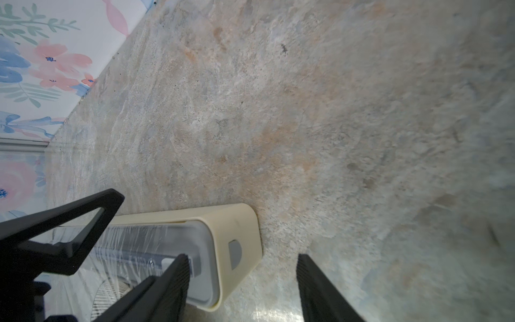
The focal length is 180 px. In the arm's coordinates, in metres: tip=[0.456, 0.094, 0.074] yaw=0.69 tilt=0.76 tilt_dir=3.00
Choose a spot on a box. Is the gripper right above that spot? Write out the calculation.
Box: pixel (234, 228)
Where the gripper would land: (287, 233)
Offset right in the image ≈ -0.024 m
Offset up in the image ≈ 0.008 m
Image right, in the arm's axes = (cos(yaw), sin(yaw)) = (cos(0.69), sin(0.69)) = (0.771, 0.637)
Image up, in the arm's axes = (-sin(yaw), cos(yaw)) = (-0.637, 0.771)
Move = offset right × image right + offset up × image up = -0.024 × (0.771, 0.637) + 0.008 × (-0.637, 0.771) = (-0.024, -0.009) m
Target = tip + move = (0.456, 0.094) + (-0.024, -0.009) = (0.432, 0.085) m
Length of the move = √((-0.024)² + (-0.009)²) = 0.026 m
Lined up (within 0.02 m)? 0.026 ≥ 0.02, so no
